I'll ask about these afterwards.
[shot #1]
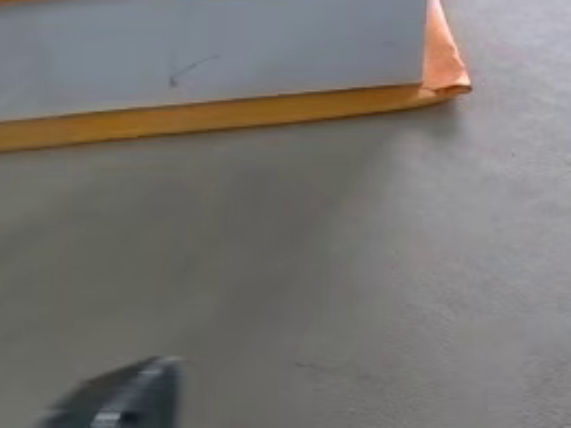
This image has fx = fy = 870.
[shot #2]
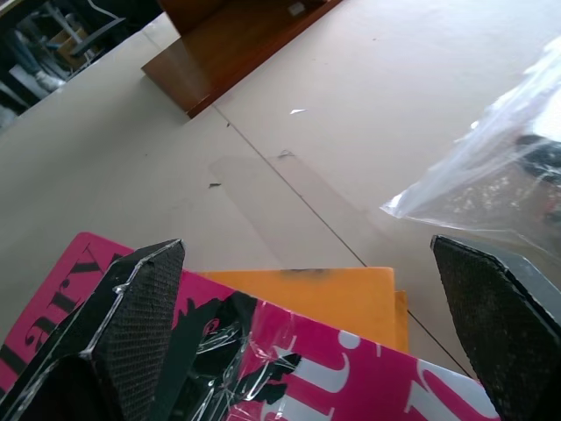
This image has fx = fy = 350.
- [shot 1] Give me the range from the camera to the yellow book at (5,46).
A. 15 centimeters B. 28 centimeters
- A
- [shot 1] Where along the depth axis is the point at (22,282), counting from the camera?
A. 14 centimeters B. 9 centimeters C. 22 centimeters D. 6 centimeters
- A
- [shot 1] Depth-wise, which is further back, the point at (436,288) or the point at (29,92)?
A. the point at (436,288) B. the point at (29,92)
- B
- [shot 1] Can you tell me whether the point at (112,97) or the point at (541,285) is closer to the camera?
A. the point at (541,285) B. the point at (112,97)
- A
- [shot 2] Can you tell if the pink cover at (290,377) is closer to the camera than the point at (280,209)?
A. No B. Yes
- B
